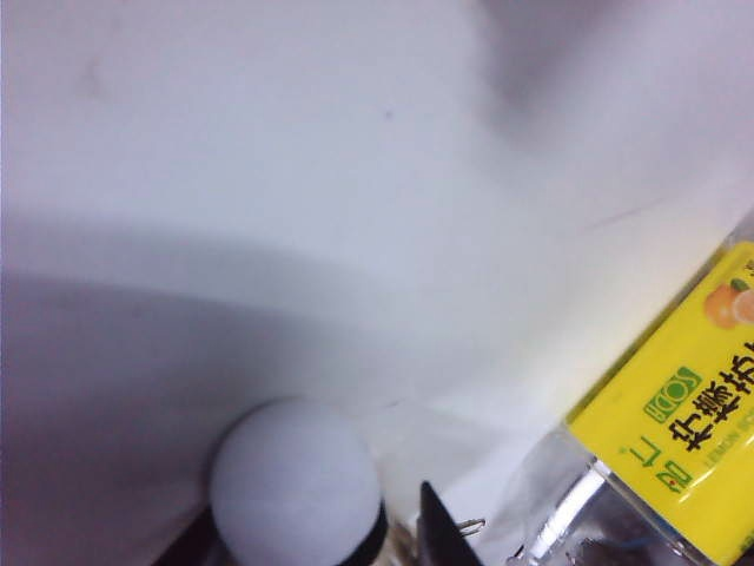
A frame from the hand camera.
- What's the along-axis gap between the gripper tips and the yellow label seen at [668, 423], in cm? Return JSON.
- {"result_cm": 5.4}
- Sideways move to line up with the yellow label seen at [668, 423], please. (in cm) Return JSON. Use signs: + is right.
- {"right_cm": 9.3}
